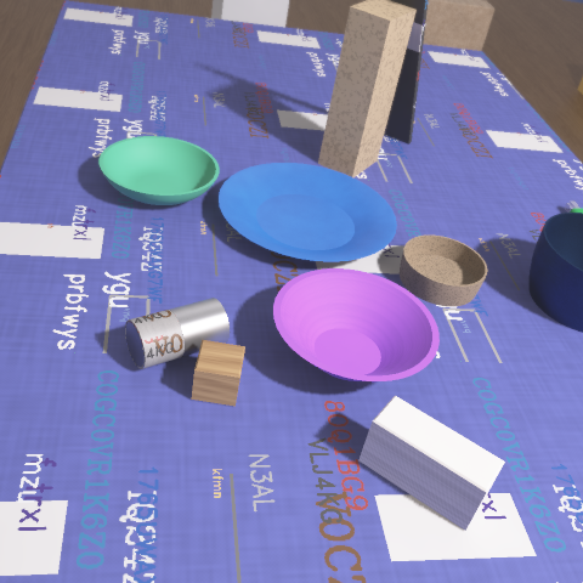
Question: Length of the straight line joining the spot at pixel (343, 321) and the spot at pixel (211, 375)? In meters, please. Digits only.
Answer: 0.129

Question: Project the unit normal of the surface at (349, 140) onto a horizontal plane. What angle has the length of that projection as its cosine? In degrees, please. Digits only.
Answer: 0

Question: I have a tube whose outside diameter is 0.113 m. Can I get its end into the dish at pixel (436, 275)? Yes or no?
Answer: No

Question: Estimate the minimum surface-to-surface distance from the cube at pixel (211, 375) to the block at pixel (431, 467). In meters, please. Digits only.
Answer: 0.084

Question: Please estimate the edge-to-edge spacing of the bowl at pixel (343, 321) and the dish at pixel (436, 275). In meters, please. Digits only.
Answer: 0.040

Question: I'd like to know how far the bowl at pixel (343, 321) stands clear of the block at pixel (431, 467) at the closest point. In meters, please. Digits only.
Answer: 0.017

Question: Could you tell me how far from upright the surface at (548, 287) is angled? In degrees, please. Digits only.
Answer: 9

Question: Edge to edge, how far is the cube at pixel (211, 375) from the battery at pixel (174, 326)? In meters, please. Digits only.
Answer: 0.006

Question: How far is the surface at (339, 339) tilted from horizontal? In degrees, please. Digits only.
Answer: 0

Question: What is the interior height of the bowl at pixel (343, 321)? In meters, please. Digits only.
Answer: 0.030

